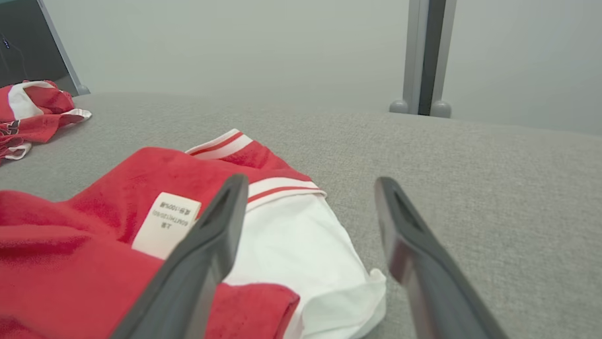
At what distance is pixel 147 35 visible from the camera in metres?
0.900

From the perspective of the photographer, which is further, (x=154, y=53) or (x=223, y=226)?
(x=154, y=53)

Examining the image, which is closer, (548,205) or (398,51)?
(548,205)

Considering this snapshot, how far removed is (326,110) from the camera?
0.409 m

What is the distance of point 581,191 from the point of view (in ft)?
0.730

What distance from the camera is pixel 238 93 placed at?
0.867 meters

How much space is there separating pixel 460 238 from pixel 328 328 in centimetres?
10.7

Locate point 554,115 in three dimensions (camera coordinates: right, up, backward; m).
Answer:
(0.486, 0.104, -0.597)

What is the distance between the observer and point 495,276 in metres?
0.170

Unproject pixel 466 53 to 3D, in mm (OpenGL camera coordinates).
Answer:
(316, 220, -616)

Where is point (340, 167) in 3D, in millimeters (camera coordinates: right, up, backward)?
(34, 2, -277)

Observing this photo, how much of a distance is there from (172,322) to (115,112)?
486mm

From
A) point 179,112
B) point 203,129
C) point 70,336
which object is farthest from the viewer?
point 179,112

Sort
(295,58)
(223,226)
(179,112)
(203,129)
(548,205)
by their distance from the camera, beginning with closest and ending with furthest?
(223,226) < (548,205) < (203,129) < (179,112) < (295,58)

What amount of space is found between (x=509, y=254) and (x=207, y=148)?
21.3cm

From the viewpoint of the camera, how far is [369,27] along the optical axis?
2.161 feet

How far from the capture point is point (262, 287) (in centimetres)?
14.3

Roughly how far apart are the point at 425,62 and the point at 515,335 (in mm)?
622

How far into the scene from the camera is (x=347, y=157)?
29.0 centimetres

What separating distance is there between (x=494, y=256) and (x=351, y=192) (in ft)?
0.346

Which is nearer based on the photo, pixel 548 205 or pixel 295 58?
pixel 548 205

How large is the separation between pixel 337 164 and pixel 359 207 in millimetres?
60

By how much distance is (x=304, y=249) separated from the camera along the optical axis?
19.1cm
